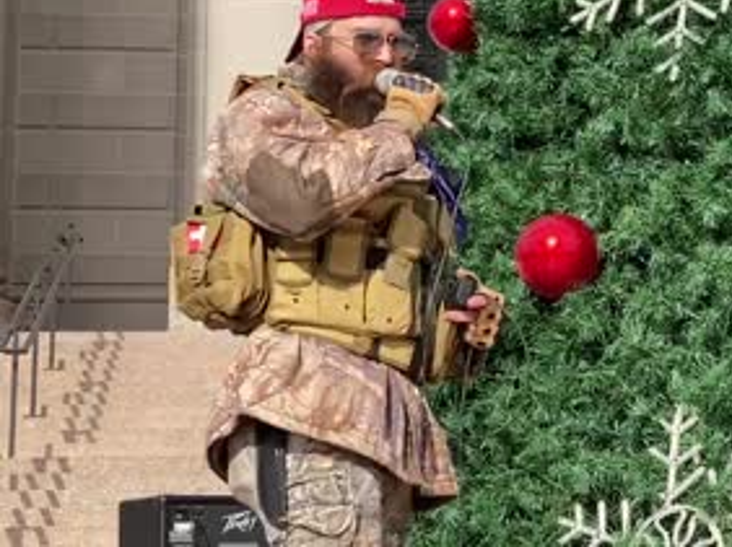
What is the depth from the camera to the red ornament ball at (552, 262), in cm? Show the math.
Opposite edges: (556, 213), (556, 300)
Real size across the line of sight: about 22.2 cm
Apparent size = 300 - 213 = 87 px
Focal length: about 2280 px
Depth = focal length * real size / apparent size = 2280 * 22.2 / 87 = 581.8 cm
